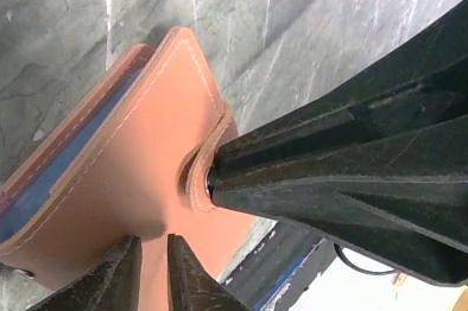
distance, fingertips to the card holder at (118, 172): 3.6 cm
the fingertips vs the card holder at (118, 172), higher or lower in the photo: lower
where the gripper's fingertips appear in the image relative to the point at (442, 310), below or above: above
